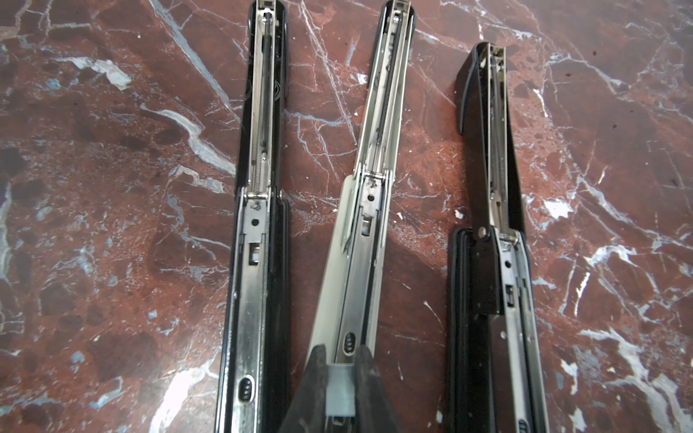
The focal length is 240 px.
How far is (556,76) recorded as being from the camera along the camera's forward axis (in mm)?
219

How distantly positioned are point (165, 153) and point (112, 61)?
0.09m

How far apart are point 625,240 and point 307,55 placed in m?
0.27

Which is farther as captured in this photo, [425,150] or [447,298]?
[425,150]

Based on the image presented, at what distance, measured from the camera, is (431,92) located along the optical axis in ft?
0.66

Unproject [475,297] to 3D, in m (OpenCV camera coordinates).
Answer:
(0.079, 0.043, 0.140)

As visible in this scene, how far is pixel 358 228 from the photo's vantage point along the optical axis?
133mm

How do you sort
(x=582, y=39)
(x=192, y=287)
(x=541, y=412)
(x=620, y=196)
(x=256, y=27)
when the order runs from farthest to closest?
(x=582, y=39)
(x=620, y=196)
(x=256, y=27)
(x=192, y=287)
(x=541, y=412)

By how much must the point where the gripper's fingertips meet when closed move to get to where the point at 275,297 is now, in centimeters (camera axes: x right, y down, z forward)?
(-3.0, -1.2, 3.0)

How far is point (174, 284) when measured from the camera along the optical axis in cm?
14.0

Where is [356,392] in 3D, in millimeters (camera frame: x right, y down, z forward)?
(6, 51, 76)

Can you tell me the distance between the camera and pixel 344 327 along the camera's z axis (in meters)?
0.12

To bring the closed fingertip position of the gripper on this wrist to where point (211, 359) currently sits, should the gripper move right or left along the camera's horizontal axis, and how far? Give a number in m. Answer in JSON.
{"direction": "left", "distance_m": 0.067}

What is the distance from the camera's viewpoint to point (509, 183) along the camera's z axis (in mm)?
148

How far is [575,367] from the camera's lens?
14.9cm

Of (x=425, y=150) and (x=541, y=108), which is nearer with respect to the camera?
(x=425, y=150)

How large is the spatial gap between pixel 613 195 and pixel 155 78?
35.4cm

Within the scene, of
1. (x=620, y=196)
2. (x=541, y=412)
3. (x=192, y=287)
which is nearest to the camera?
(x=541, y=412)

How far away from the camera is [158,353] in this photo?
0.13 metres

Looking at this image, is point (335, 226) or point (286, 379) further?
point (335, 226)

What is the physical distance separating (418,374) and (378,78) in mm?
174

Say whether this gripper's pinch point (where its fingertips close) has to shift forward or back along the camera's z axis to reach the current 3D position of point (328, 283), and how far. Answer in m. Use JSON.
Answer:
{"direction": "forward", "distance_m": 0.047}

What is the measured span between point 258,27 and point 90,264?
171mm

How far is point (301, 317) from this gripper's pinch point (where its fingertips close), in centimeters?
5.2

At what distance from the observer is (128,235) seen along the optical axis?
0.478 ft

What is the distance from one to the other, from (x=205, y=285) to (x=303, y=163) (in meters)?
0.09

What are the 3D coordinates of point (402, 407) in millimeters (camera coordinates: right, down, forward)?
(36, 98, 134)
